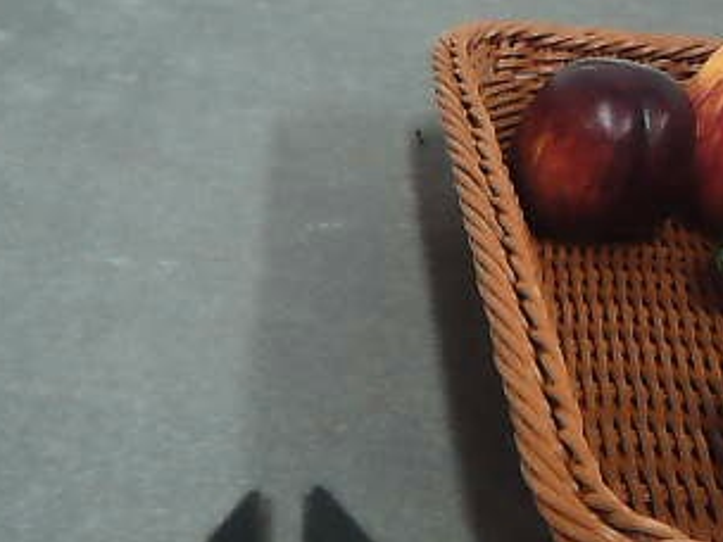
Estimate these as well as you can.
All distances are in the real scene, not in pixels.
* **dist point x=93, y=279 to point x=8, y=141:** 10.2cm
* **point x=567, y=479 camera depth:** 21.6cm
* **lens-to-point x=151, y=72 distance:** 49.6cm
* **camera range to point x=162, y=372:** 31.7cm
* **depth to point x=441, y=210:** 42.2cm
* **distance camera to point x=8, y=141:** 42.1cm
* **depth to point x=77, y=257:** 36.0cm
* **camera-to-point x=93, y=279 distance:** 35.2cm
